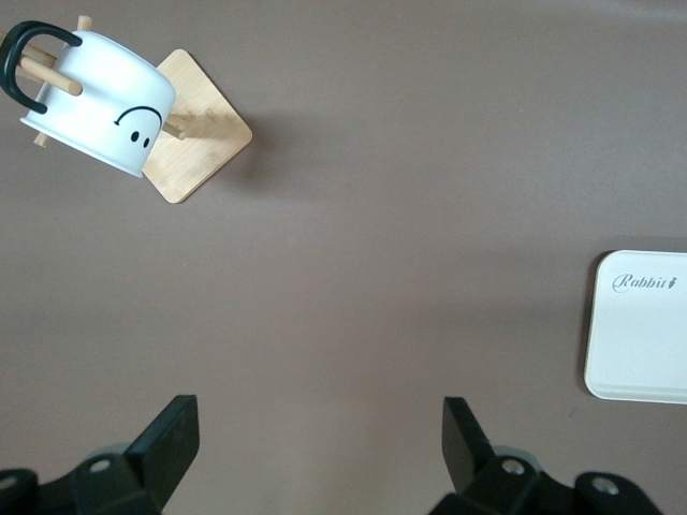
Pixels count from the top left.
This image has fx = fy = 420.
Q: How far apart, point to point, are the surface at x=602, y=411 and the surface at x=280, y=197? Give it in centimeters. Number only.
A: 57.7
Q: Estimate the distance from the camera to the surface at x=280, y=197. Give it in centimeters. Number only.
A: 60.5
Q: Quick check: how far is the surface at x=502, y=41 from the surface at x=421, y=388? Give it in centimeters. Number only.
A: 50.8
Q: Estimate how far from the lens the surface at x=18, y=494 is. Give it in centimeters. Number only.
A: 9.6
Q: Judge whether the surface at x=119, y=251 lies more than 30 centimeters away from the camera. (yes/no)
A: yes
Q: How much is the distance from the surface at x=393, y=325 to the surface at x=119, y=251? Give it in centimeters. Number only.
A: 42.8
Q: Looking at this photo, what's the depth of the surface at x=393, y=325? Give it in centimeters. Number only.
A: 61.9
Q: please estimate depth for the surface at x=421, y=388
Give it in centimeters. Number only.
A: 63.0
